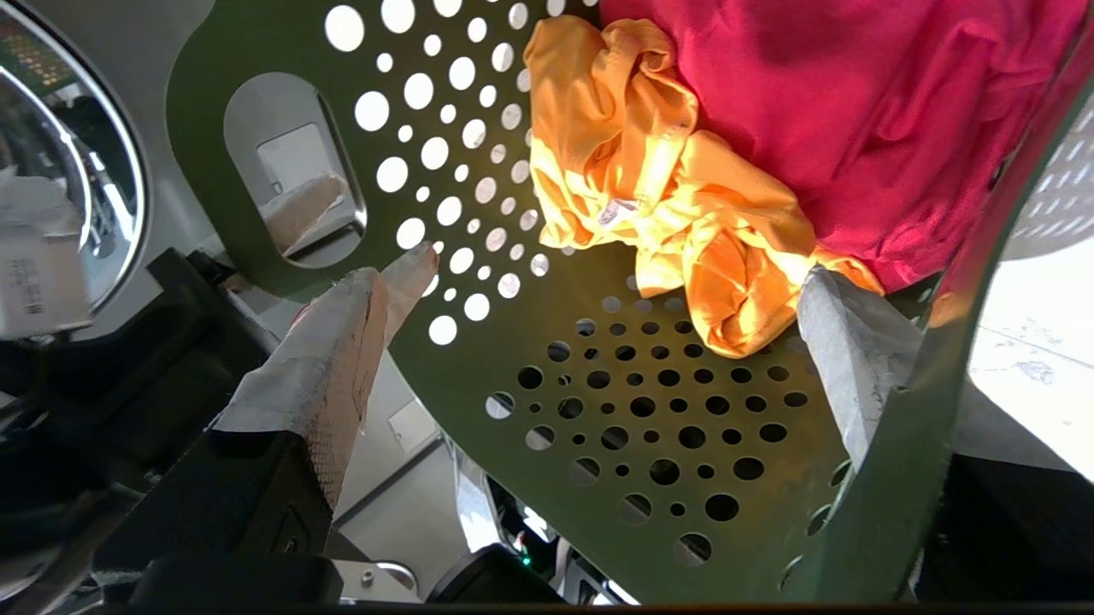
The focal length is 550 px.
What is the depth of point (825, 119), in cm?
23.6
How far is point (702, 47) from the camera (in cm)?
25.2
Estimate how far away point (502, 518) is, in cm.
68.9
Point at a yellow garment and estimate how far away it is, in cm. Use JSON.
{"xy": [649, 170], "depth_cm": 29.7}
